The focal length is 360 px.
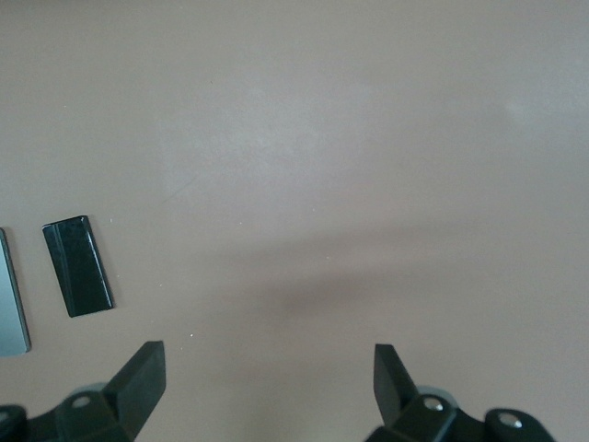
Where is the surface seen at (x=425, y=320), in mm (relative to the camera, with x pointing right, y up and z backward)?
(212, -162, -584)

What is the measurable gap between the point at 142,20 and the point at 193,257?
1.212 ft

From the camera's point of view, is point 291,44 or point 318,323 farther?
point 318,323

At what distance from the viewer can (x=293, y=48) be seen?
0.537 m

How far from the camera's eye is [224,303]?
0.581m

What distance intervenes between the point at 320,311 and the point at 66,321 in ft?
1.382

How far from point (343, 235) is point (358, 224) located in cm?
2.9

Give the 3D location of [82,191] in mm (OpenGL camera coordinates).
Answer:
(-341, 50, -561)

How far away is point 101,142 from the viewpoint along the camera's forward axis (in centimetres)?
55.3

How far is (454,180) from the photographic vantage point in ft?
1.835

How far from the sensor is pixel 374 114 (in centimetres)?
54.8

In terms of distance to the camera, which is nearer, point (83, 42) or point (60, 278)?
point (83, 42)

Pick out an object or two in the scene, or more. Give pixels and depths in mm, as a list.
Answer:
- phone (78, 266): 571 mm

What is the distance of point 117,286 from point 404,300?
0.470 metres

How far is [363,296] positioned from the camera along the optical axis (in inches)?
22.83

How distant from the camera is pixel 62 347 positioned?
590 millimetres

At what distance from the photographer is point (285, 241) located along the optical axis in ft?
1.871
